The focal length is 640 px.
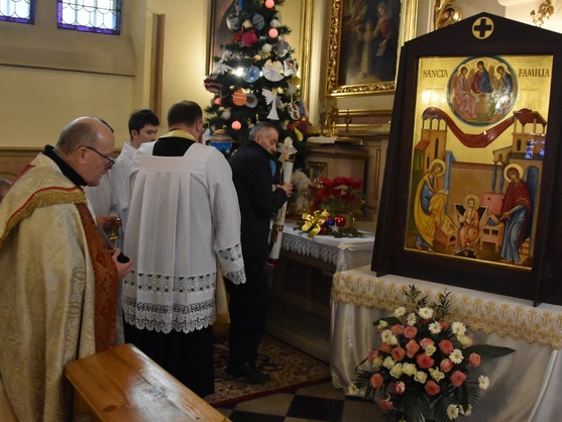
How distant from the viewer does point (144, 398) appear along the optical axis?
1.99 m

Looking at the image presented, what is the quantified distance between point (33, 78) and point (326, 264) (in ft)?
12.0

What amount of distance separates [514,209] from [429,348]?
89cm

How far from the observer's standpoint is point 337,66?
6.66 metres

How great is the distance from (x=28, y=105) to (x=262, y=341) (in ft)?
11.3

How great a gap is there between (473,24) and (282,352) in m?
2.86

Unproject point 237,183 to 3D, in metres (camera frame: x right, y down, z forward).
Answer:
(-0.28, -0.18, 4.23)

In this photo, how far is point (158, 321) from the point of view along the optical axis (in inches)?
147

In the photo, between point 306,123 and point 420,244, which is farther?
point 306,123

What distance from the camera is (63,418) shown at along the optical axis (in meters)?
2.31

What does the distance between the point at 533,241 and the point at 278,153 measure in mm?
2754

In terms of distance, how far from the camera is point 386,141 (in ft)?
18.5

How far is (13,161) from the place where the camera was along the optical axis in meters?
6.27

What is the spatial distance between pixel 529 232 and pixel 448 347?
765 millimetres

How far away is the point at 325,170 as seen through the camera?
626cm

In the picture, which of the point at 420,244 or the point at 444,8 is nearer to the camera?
the point at 420,244

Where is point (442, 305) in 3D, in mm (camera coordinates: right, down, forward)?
(915, 534, 3628)

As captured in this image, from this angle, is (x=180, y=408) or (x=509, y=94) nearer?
(x=180, y=408)

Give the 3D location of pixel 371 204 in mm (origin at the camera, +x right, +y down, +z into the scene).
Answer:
(818, -59, 5791)

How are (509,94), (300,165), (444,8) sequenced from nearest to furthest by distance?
(509,94), (444,8), (300,165)

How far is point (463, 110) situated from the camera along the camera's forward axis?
3667mm

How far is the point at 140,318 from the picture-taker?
3758mm

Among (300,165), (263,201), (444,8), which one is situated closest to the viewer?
(263,201)
